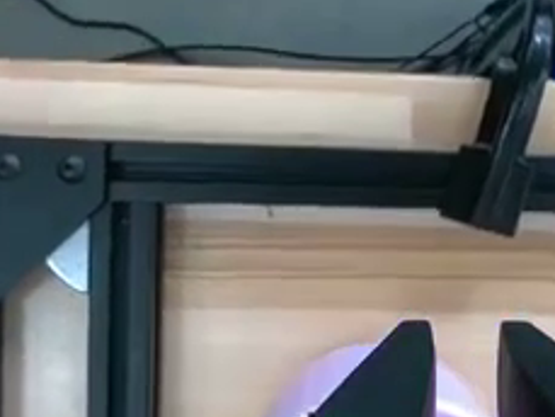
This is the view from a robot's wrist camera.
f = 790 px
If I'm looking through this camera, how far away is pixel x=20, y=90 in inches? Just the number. 11.3
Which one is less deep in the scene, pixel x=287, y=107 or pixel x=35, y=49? pixel x=287, y=107
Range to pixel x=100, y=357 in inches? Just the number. 10.6
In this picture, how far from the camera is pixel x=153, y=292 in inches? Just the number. 10.8
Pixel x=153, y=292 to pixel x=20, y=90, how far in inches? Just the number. 3.3
